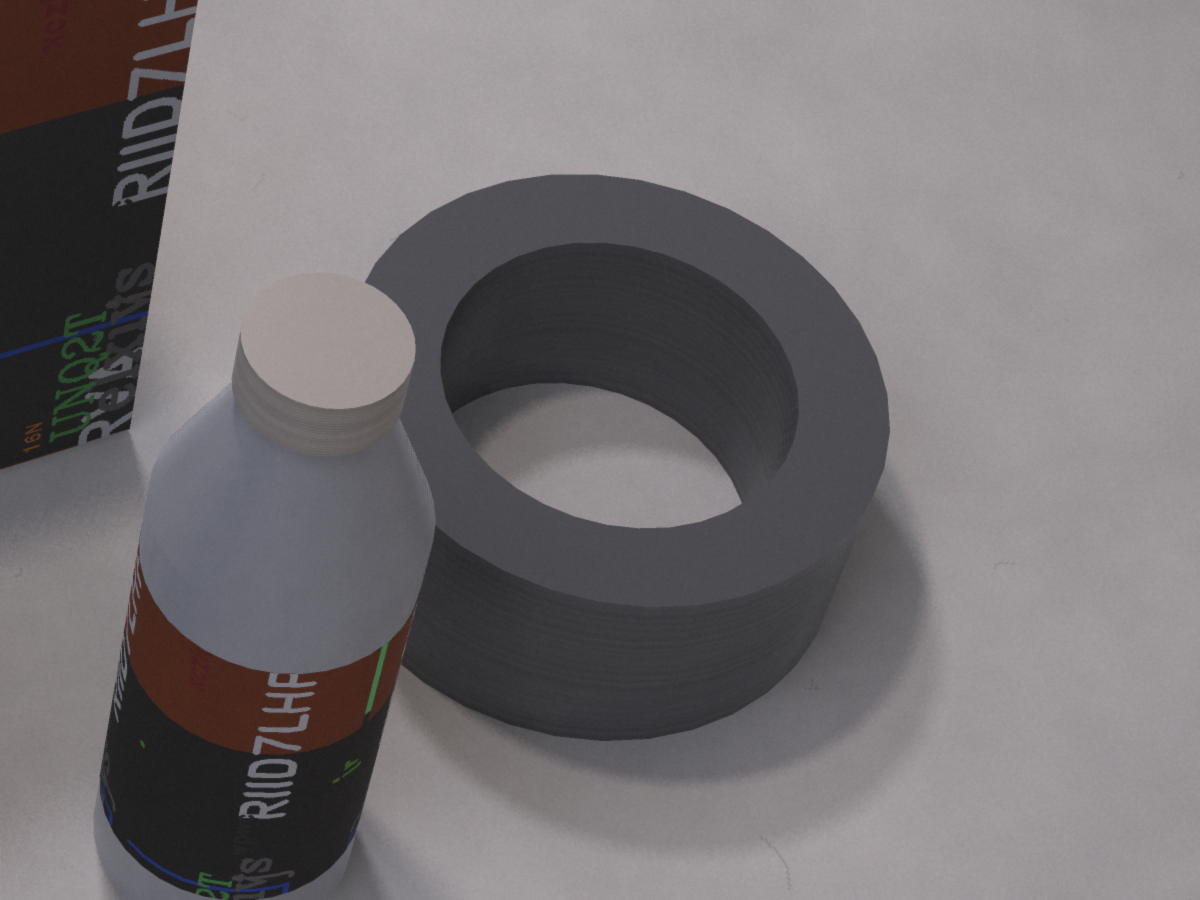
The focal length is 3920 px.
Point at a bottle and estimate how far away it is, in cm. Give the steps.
Position in the image: (269, 609)
Edge pixels: (134, 569), (412, 619)
Size in the image = sqrt((412 - 134)^2 + (619 - 569)^2) = 282 px
Actual size: about 5.1 cm
Depth = focal length * actual size / size in the image = 3920 * 5.1 / 282 = 70.9 cm
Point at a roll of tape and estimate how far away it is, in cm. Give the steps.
Position in the image: (674, 347)
Edge pixels: (611, 176), (663, 735)
Size in the image = sqrt((663 - 611)^2 + (735 - 176)^2) = 561 px
Actual size: about 12.3 cm
Depth = focal length * actual size / size in the image = 3920 * 12.3 / 561 = 85.9 cm
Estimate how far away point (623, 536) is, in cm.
78.9
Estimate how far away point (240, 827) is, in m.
0.738
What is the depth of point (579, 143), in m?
0.921
